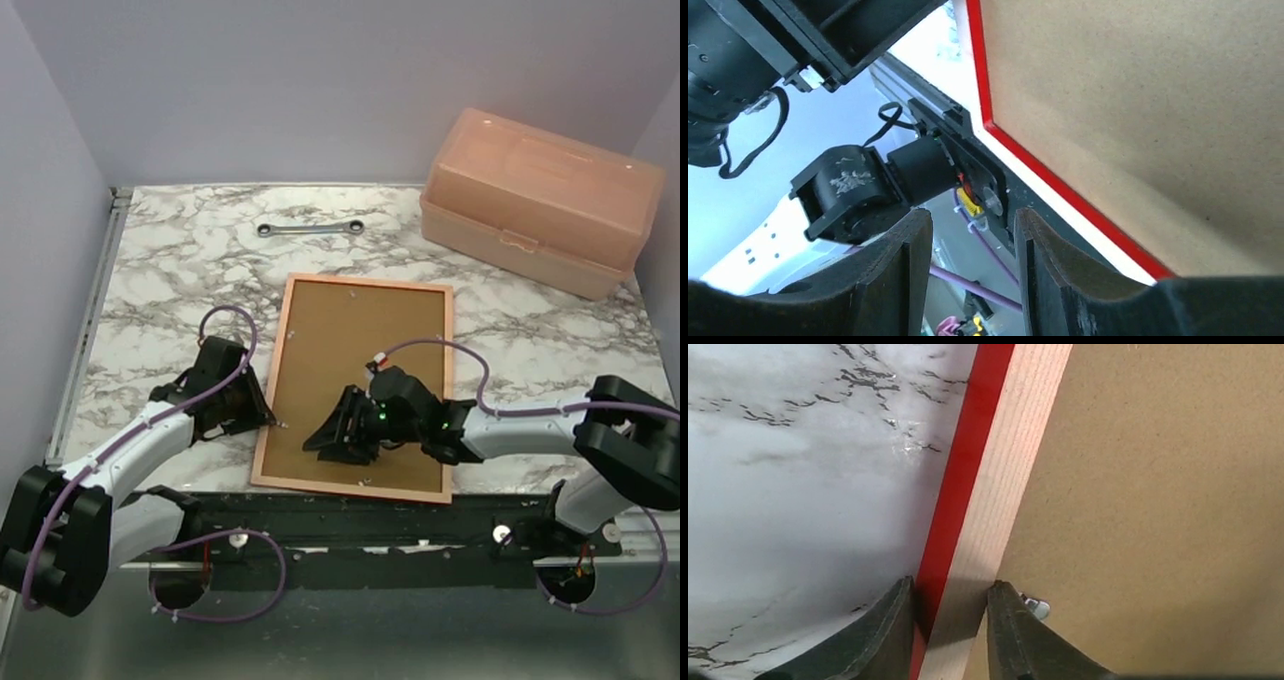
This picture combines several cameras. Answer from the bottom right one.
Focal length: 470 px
The side of the gripper that the wood rail seen at (1028,420) is on is the right.
Along the camera's viewing axis, the wood rail seen at (1028,420) is twelve centimetres out.
